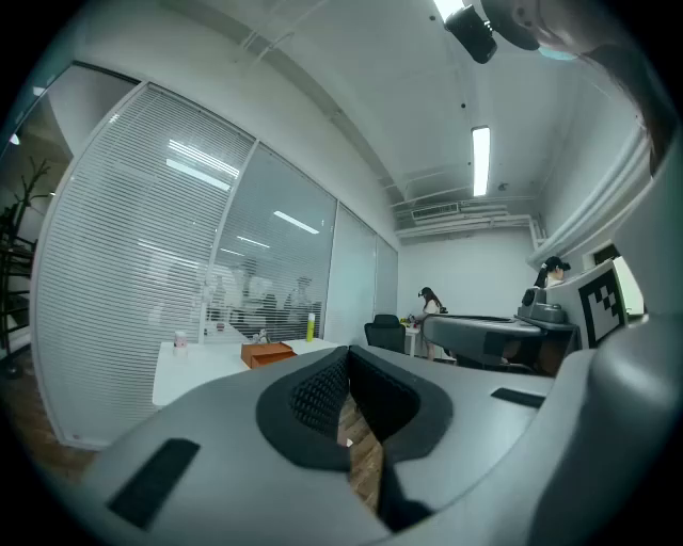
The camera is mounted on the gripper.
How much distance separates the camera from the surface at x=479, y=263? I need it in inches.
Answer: 110.2 inches.
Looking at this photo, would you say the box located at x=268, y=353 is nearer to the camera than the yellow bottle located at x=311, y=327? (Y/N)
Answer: Y.
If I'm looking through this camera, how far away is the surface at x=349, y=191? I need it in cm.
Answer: 209.4 centimeters.
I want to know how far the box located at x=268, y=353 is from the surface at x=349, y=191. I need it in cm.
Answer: 210.2 centimeters.
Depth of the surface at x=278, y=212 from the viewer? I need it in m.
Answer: 1.252 meters.
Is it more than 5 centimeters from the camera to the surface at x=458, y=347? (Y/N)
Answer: Y.
